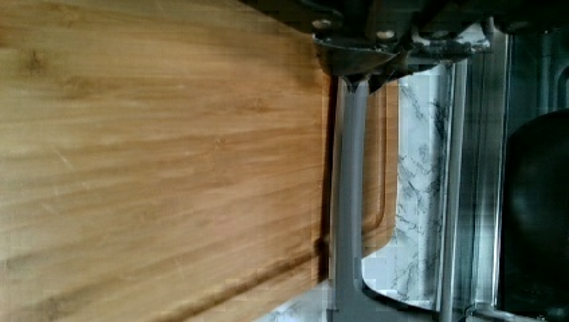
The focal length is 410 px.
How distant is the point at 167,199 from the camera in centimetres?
15.6

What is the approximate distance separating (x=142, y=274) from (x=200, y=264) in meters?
0.03

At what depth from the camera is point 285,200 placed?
0.666 feet

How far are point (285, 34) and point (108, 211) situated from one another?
0.12 m

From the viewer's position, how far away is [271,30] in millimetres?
195

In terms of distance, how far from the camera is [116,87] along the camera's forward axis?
5.59 inches

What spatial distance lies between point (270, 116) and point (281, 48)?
0.109 ft

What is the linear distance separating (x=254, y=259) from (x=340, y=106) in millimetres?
92

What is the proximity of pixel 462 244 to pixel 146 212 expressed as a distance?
0.29m

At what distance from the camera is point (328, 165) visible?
8.96 inches

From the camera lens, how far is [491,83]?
356 millimetres

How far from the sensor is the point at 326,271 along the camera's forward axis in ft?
0.74

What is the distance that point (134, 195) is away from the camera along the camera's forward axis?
147 millimetres

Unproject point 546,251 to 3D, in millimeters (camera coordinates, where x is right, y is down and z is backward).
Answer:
(207, 77, -335)

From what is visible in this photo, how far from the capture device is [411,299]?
34.2 centimetres

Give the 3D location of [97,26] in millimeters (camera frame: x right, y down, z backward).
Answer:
(-64, -43, -137)

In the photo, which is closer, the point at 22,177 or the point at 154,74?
the point at 22,177

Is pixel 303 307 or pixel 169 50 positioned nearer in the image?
pixel 169 50

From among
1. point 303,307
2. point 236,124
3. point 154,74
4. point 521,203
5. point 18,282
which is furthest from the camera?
point 521,203

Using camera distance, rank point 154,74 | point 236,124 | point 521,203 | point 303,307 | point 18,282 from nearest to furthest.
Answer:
point 18,282 < point 154,74 < point 236,124 < point 303,307 < point 521,203

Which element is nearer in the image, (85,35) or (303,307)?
(85,35)

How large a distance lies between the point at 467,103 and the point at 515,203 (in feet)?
0.30

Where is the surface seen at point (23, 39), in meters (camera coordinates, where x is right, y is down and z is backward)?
(-0.078, -0.034, -0.122)
